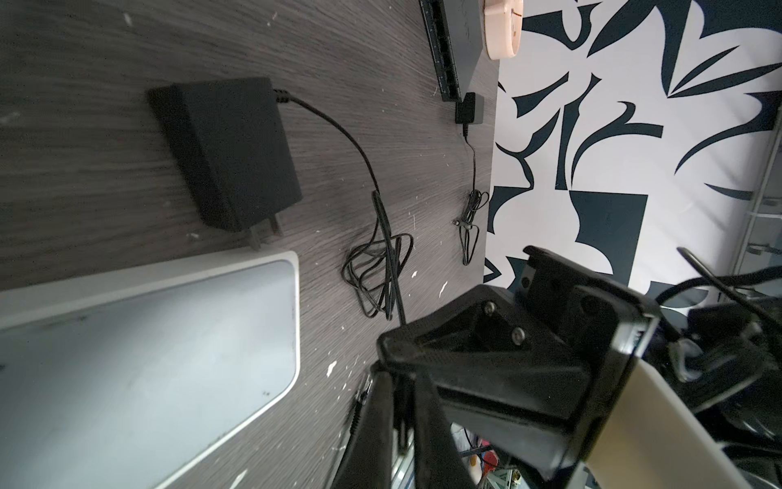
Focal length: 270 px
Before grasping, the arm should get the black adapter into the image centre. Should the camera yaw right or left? left
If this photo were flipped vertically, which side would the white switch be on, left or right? left
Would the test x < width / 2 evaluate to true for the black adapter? yes
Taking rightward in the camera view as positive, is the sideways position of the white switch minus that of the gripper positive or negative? negative
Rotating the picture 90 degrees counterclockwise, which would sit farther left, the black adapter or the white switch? the black adapter
